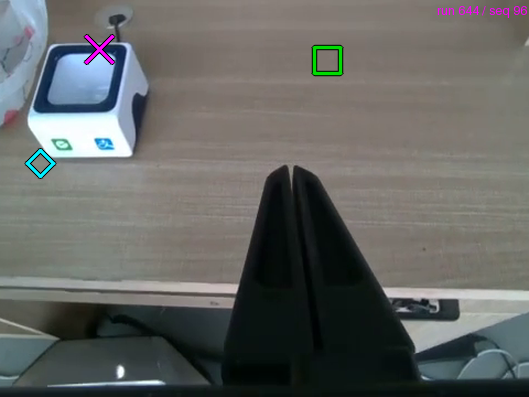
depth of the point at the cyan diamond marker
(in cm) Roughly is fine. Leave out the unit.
40

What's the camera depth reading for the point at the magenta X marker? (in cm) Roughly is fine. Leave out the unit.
39

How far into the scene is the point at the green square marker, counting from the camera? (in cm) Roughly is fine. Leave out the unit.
49

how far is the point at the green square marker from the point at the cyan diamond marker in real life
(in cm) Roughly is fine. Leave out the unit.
38

